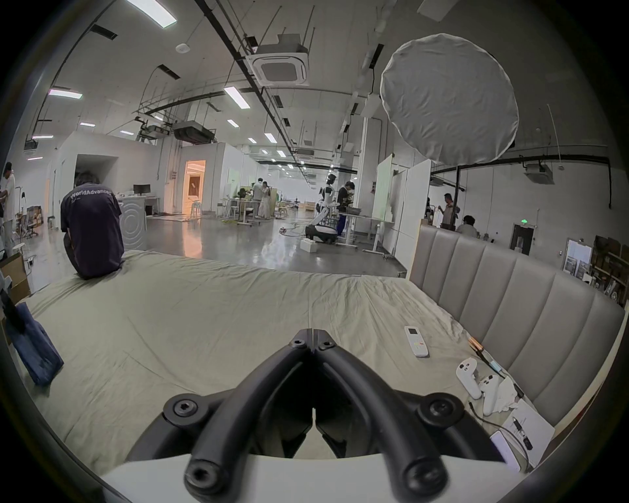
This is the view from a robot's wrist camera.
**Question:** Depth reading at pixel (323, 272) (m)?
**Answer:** 2.43

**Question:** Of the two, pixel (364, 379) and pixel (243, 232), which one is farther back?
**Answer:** pixel (243, 232)

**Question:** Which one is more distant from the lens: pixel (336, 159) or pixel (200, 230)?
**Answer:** pixel (336, 159)

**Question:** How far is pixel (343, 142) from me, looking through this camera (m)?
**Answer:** 6.56

